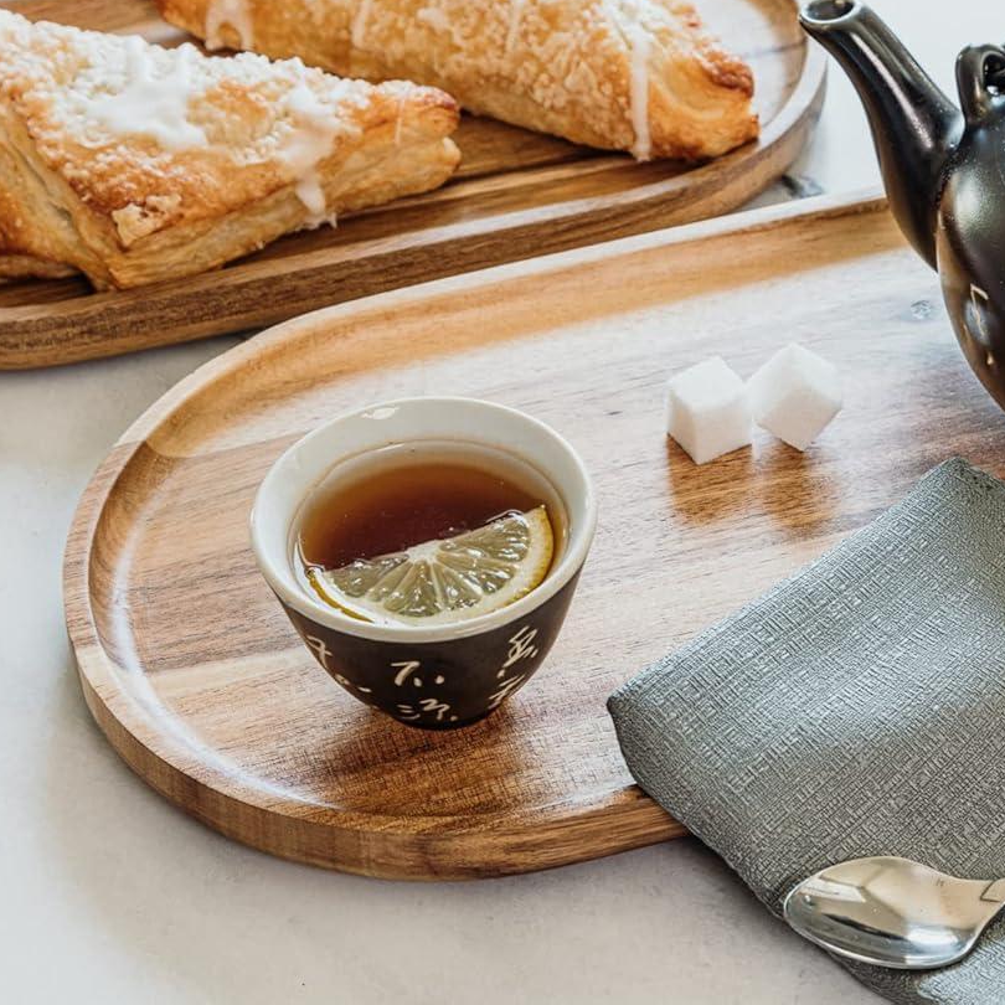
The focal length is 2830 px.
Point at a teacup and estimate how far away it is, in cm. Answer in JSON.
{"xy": [423, 650], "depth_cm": 58.2}
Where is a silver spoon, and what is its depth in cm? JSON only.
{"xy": [963, 907], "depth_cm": 57.4}
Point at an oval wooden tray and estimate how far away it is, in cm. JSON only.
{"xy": [679, 524], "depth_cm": 67.2}
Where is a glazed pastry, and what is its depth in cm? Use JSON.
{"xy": [479, 14], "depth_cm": 80.9}
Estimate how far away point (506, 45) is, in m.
0.802
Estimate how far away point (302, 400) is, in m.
0.710
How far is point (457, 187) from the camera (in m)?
0.794
